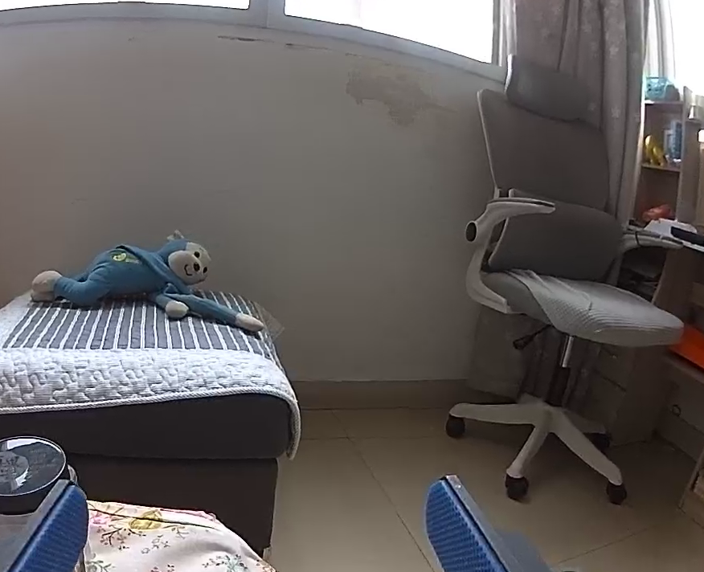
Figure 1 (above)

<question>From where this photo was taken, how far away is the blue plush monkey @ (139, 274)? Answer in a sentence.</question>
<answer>I'd say 899mm.</answer>
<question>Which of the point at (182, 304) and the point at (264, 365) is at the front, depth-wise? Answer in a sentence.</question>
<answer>The point at (264, 365) is the nearer one.</answer>
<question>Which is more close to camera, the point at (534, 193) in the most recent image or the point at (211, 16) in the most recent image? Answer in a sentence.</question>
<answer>The point at (211, 16) in the most recent image sits closer.</answer>
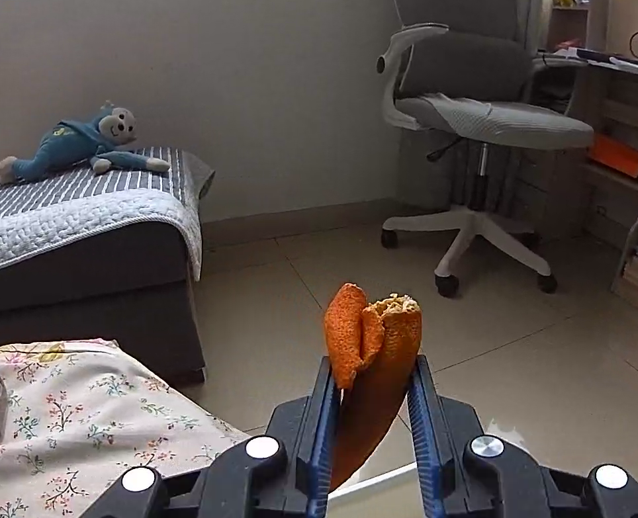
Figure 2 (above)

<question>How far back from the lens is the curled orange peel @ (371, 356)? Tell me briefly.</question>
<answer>About 105mm.</answer>
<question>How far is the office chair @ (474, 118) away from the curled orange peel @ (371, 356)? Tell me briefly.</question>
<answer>approx 849mm</answer>
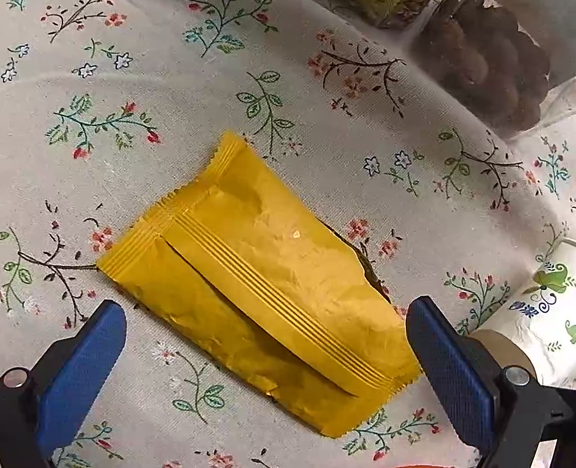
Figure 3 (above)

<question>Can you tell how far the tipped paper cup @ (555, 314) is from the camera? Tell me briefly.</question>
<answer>127mm, roughly.</answer>
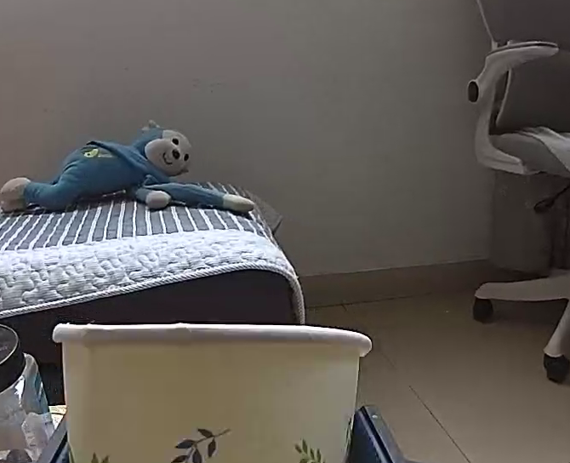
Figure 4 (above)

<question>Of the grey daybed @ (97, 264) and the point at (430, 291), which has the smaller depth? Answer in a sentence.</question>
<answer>The closer one is the grey daybed @ (97, 264).</answer>
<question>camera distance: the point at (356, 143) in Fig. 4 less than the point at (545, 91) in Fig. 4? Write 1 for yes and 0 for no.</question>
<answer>0</answer>
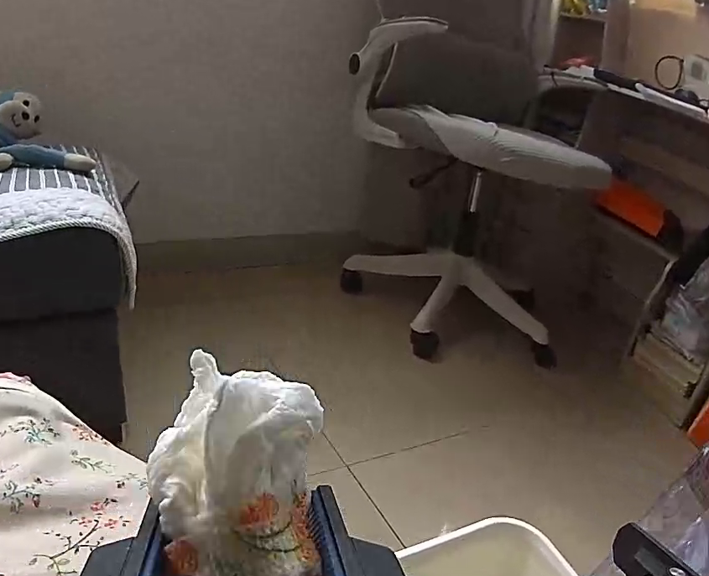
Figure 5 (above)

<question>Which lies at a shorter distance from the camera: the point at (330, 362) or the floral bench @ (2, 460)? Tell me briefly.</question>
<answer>the floral bench @ (2, 460)</answer>
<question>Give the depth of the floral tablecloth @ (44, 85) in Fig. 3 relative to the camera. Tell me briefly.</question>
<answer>Roughly 126mm from the viewpoint.</answer>
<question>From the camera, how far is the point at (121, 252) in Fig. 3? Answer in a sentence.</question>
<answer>I'd estimate 123mm.</answer>
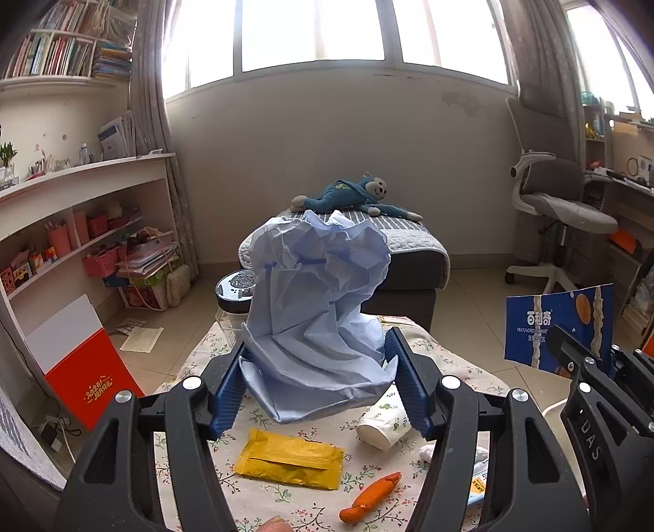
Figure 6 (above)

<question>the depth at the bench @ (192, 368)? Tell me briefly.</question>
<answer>Depth: 407mm.</answer>
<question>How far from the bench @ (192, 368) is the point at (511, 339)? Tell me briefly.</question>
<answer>488mm or so.</answer>
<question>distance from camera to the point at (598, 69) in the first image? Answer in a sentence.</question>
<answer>I'd estimate 1384mm.</answer>
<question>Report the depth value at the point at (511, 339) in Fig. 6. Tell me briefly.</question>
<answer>Estimated at 154mm.</answer>
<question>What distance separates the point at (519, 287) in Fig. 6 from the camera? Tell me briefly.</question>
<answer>About 1014mm.</answer>
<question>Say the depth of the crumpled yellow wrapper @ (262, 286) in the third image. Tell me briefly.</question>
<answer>About 125mm from the camera.</answer>
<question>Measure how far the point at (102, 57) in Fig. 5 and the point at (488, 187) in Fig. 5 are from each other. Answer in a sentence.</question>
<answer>The distance is about 952mm.</answer>
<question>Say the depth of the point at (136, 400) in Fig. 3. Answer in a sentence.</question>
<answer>The point at (136, 400) in Fig. 3 sits about 126mm away.</answer>
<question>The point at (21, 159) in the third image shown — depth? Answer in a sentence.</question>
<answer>That's 122mm.</answer>
